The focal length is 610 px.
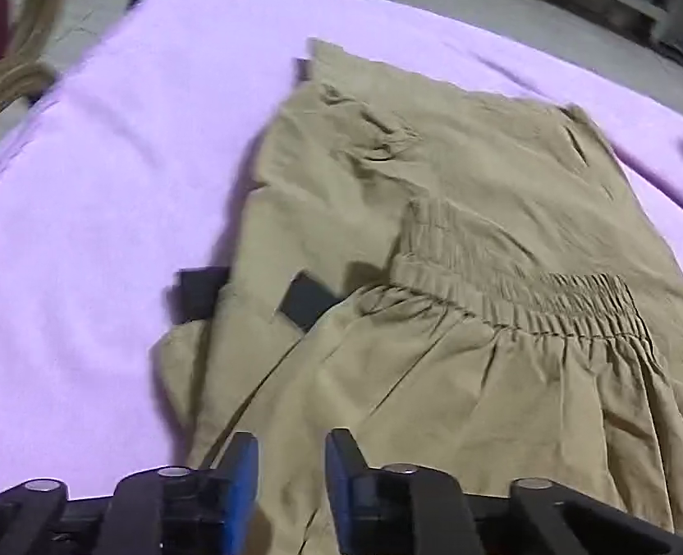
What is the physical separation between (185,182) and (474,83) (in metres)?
0.274

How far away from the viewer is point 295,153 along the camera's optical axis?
12.28 inches

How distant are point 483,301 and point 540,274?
0.048 m

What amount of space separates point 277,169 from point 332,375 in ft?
0.414

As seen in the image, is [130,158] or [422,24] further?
[422,24]

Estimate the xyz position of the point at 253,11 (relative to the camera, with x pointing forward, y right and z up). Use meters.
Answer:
(0.465, -0.069, 0.219)

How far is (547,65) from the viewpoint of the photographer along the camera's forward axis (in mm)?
540

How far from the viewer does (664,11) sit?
6.377ft

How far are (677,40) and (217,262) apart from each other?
2.453 meters

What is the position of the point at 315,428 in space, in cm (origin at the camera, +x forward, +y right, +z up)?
(19.5, -0.8, -4.9)

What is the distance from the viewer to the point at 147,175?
0.977 ft

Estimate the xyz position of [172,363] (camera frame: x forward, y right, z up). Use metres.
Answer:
(0.222, -0.063, -0.032)

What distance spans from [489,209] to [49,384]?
23.6 cm

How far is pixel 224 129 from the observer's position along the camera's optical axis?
34.1 cm

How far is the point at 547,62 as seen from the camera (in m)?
0.545

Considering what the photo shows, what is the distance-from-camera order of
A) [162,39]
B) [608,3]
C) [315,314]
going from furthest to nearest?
[608,3] > [162,39] > [315,314]

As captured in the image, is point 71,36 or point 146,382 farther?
point 71,36

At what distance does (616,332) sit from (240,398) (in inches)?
6.77

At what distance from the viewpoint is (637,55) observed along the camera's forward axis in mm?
1961

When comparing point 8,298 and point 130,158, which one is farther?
point 130,158

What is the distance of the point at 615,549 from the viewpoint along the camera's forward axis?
3.08 inches

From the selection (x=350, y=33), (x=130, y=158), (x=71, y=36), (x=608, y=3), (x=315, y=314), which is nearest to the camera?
(x=315, y=314)

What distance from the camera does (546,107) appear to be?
444mm
